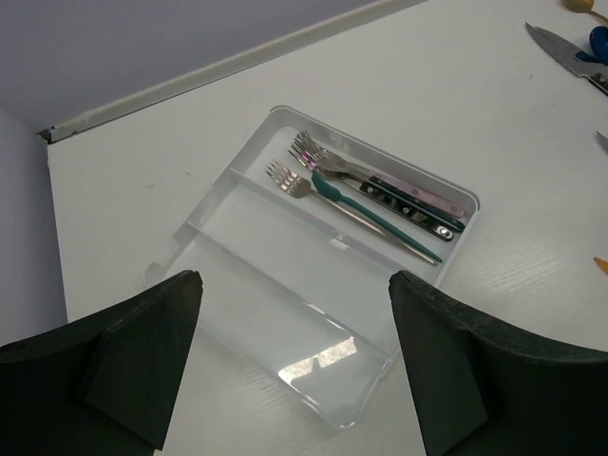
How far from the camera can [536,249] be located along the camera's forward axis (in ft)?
1.282

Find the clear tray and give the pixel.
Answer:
(276, 113)

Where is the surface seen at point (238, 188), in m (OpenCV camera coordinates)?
(-0.083, -0.055, 0.455)

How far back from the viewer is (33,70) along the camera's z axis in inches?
18.75

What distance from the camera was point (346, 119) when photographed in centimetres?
48.2

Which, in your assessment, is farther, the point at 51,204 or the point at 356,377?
the point at 51,204

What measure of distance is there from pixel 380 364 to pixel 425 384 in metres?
0.274

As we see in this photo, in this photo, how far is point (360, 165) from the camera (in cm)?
44.7

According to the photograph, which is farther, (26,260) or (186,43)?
(186,43)

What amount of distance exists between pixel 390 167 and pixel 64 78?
0.453 meters

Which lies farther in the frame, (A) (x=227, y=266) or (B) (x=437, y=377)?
(A) (x=227, y=266)

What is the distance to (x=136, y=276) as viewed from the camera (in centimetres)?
42.9

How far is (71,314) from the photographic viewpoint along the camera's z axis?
0.419 metres

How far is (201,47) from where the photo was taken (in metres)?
0.532

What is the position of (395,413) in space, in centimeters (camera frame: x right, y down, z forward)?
(8.3, 16.9, 34.7)

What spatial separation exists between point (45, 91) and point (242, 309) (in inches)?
16.35

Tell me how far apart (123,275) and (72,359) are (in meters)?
0.399

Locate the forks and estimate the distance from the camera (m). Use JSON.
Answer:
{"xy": [313, 161], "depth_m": 0.452}

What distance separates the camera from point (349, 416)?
13.77 inches
